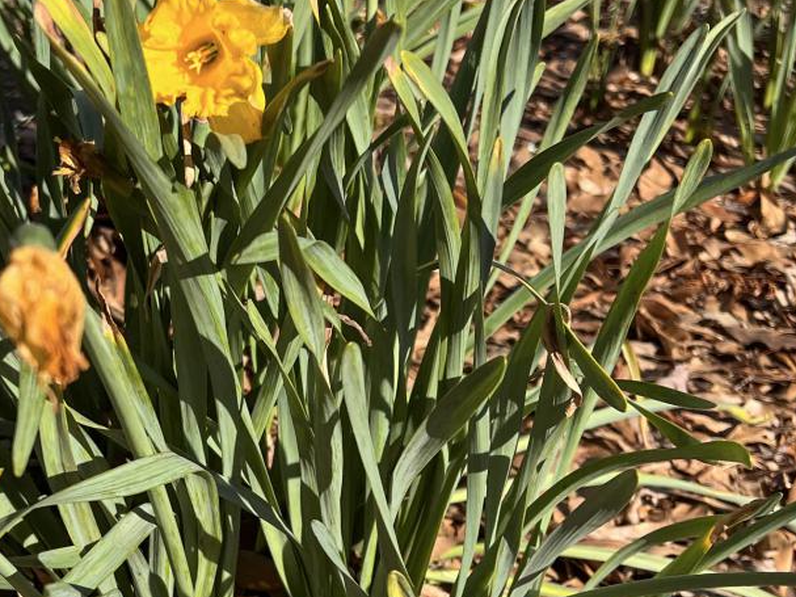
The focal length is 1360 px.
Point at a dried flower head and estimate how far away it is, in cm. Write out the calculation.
Location: (42, 312)
Opposite edges: (22, 246), (66, 385)
Size in pixels = sqrt((66 - 22)**2 + (385 - 246)**2) = 146 px
Physical size ~ 4.4 cm
Distance = focal length * physical size / size in pixels = 1360 * 4.4 / 146 = 41.0 cm
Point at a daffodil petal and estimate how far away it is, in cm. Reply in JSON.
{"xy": [179, 11], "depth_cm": 61.3}
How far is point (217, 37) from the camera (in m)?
0.61
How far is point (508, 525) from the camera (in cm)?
70.9
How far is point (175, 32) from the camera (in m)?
0.62
